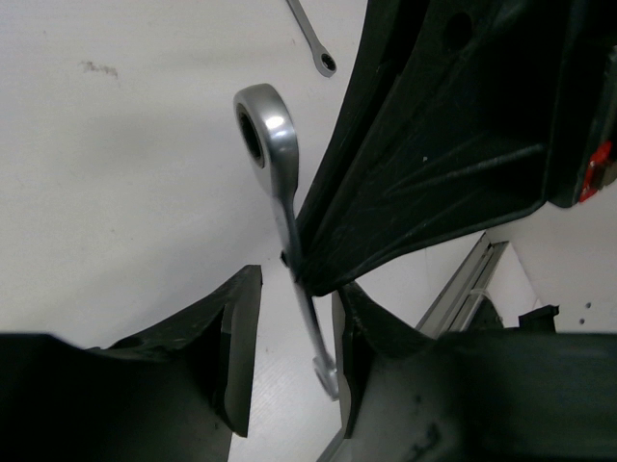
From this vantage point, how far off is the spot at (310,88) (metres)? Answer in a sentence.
It's roughly 0.486 m from the lens.
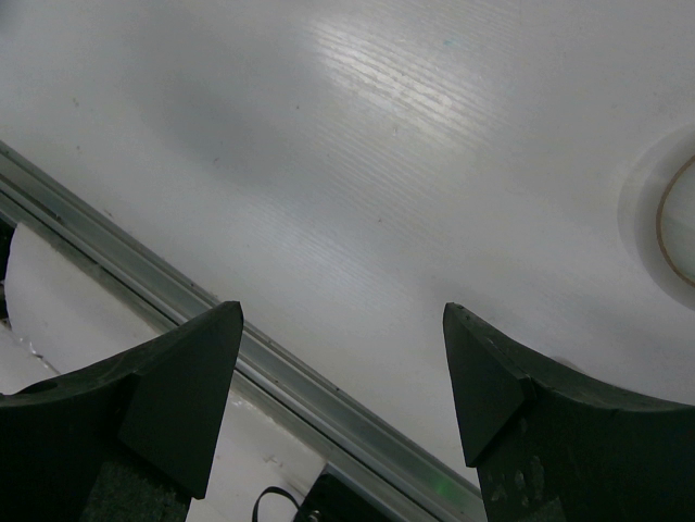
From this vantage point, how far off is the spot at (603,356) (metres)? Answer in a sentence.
It's roughly 0.262 m from the lens.
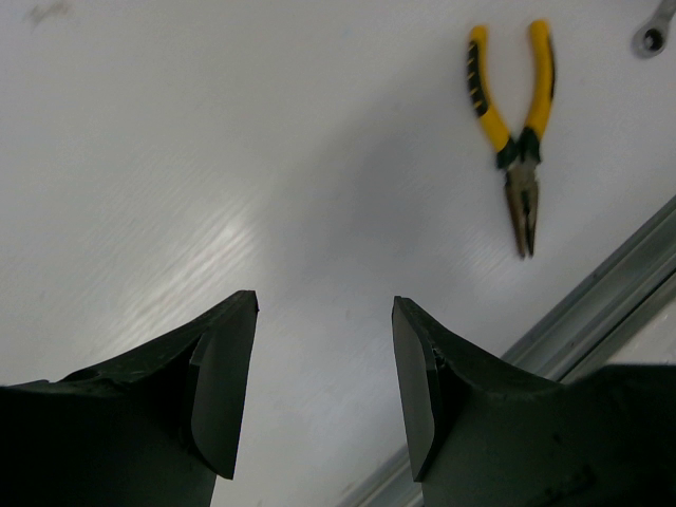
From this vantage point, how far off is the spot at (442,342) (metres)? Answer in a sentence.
It's roughly 0.095 m from the lens.
